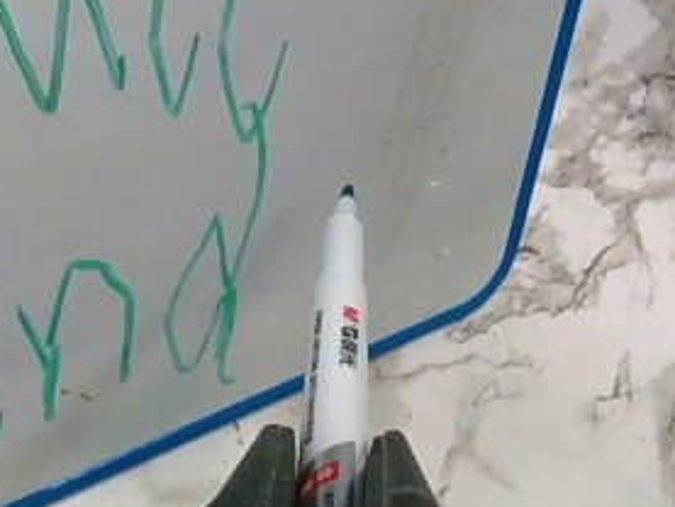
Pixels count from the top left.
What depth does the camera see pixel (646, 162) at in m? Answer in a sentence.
The z-distance from the camera to pixel (646, 162) is 0.398 m.
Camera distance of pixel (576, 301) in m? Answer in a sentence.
The range from the camera to pixel (576, 301) is 0.347 m.
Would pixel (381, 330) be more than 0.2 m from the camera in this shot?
Yes
